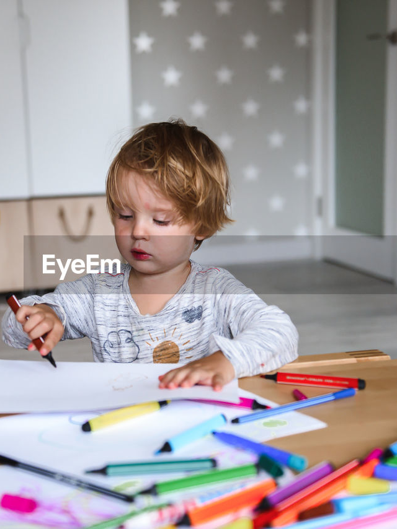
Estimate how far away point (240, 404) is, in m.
0.53
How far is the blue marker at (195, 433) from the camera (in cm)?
46.3
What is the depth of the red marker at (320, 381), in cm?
58.1
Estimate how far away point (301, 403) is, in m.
0.52
